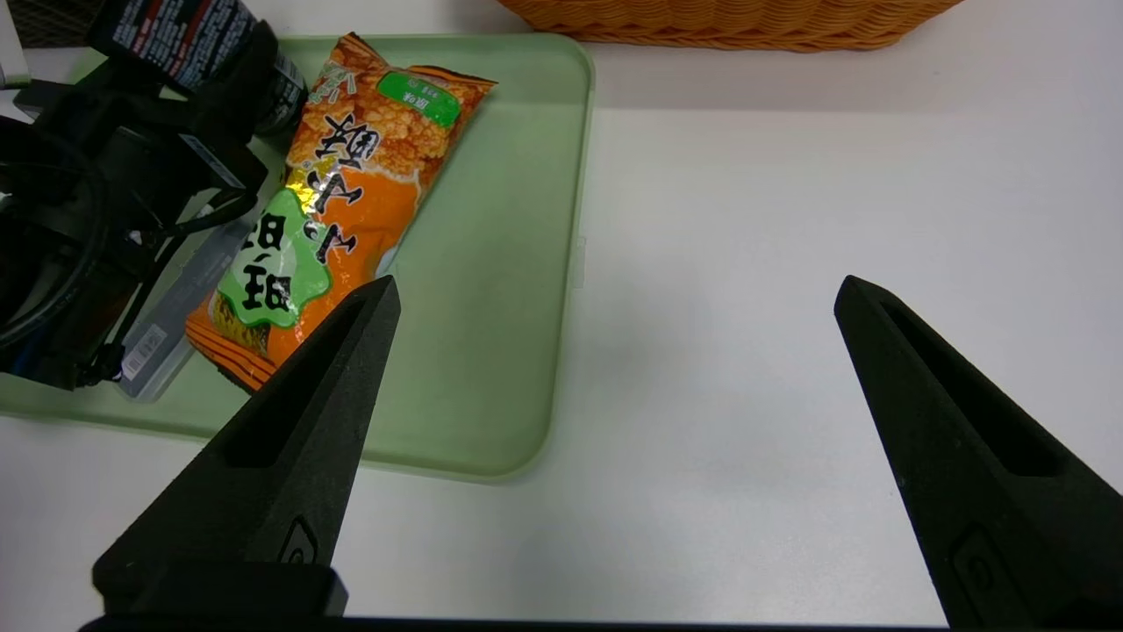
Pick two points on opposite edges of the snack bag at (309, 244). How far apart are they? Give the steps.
Real size ≈ 20.2 cm
Edge pixels: (231, 378), (414, 66)
Apparent size = √((414 - 231)² + (378 - 66)²) = 362 px
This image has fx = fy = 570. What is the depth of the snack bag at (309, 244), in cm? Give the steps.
Distance = focal length · real size / apparent size = 570 · 20.2 / 362 = 31.8 cm
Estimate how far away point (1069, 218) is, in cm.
29.1
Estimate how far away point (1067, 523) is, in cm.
6.2
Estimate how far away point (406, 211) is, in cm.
31.6
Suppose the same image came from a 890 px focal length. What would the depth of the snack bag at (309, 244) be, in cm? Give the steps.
Distance = focal length · real size / apparent size = 890 · 20.2 / 362 = 49.7 cm
